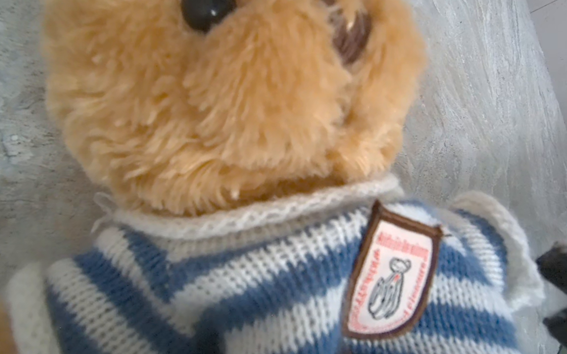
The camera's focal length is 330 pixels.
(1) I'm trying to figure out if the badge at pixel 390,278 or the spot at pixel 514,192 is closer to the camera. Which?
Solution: the badge at pixel 390,278
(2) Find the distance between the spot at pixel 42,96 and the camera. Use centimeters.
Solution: 12.1 centimeters
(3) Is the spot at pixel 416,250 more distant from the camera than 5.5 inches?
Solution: nope
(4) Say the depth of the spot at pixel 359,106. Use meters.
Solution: 0.083 meters
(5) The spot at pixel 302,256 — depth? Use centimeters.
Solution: 7.4 centimeters
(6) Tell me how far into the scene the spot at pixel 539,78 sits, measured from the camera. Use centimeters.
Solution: 50.4 centimeters
